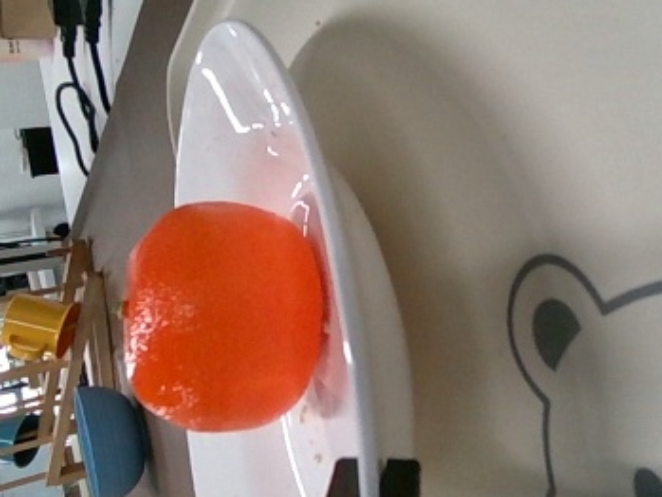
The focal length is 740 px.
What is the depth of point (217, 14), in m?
0.330
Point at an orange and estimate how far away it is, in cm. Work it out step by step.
Position in the image: (224, 302)
Endpoints: (223, 203), (223, 429)
Size in the image = 429 − 203 = 226 px
Actual size ≈ 6.4 cm
Distance = focal length × actual size / size in the image = 740 × 6.4 / 226 = 21.0 cm
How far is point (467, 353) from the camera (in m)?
0.197
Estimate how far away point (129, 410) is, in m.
0.780
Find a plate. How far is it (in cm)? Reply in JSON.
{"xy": [245, 150], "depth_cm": 24.1}
